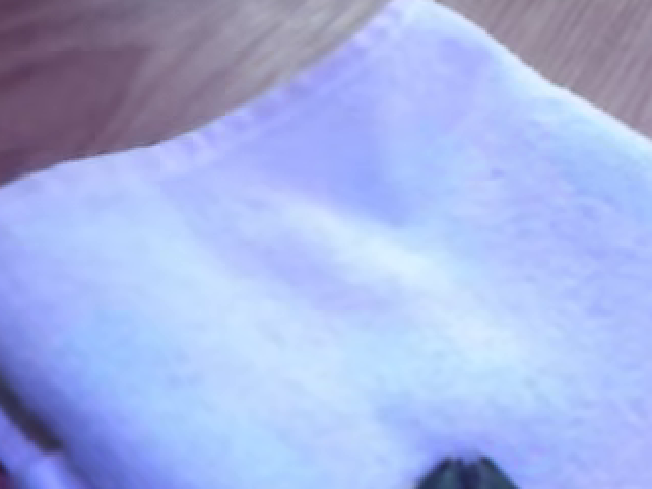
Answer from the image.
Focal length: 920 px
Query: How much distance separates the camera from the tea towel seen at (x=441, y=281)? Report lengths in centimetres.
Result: 15.2
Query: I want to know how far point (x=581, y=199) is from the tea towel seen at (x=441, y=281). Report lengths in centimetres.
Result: 3.4
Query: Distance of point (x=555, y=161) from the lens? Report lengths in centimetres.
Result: 16.9
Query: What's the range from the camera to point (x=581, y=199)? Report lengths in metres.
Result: 0.165
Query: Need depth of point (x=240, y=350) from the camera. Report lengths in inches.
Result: 5.3
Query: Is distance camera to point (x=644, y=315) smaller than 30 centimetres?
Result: yes
